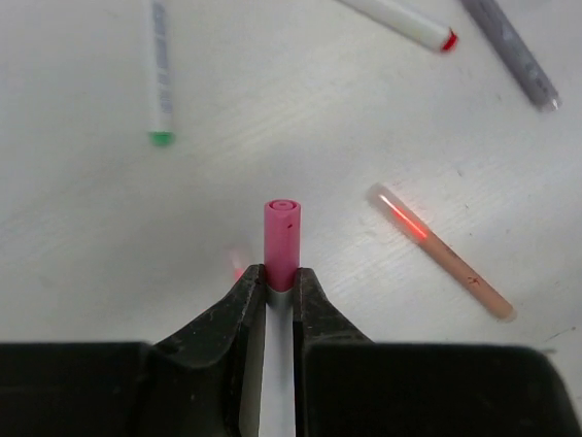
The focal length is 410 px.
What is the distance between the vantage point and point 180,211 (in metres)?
0.237

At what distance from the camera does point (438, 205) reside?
0.790 feet

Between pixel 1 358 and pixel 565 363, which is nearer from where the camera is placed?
pixel 1 358

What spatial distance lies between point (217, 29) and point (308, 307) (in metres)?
0.179

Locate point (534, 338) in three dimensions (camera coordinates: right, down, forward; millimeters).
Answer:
(159, 78, 257)

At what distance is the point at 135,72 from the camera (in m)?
0.223

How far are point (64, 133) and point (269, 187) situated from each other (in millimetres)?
118

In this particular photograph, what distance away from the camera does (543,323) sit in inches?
10.05

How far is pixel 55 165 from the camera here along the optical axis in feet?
0.756

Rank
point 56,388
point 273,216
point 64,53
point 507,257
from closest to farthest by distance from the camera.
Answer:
point 56,388 → point 273,216 → point 64,53 → point 507,257

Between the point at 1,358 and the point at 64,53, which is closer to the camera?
the point at 1,358

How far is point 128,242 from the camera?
23.9 cm

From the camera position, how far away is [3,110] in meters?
0.225

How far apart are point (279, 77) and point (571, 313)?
0.236 m

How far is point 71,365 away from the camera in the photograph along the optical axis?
3.3 centimetres

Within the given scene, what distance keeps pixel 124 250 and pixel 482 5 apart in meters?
0.242

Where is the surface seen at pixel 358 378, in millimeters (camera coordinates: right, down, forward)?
(6, 13, 32)

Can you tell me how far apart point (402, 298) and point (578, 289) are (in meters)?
0.115

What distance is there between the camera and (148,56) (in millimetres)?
221

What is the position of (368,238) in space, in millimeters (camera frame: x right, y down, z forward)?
(47, 12, 243)

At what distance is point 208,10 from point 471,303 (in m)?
0.231

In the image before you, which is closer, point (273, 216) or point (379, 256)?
point (273, 216)

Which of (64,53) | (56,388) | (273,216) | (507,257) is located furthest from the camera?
(507,257)
